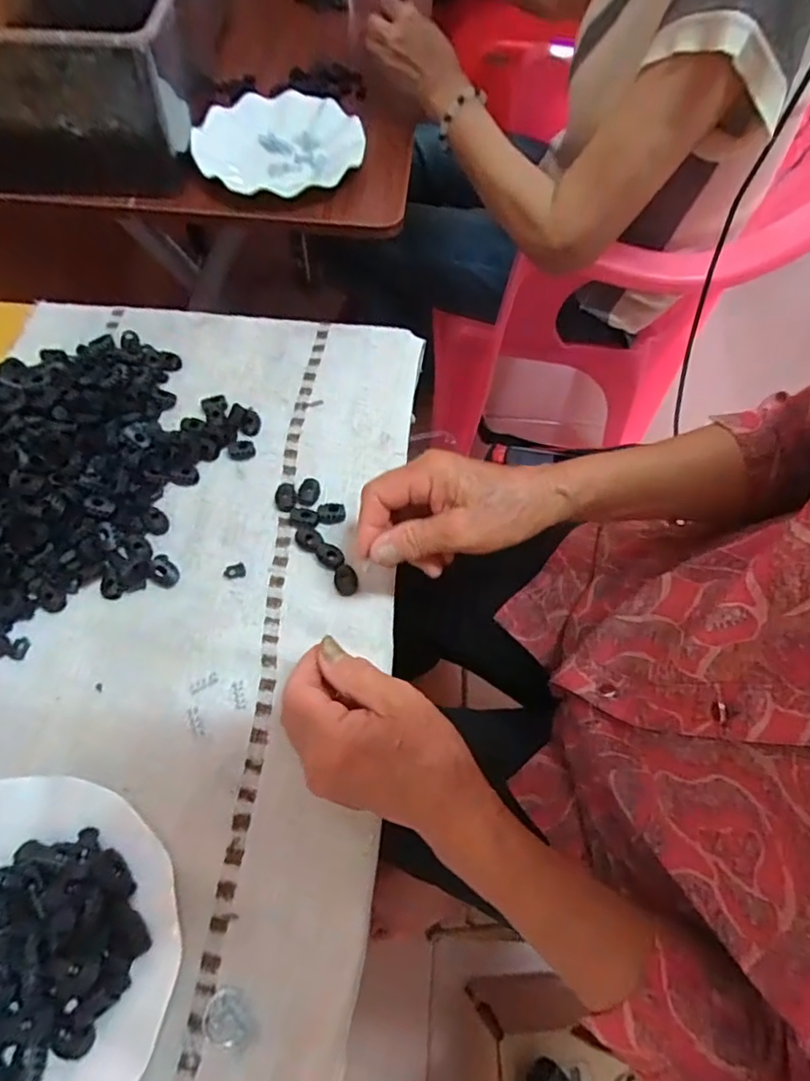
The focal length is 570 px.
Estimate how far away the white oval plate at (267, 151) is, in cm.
62.3
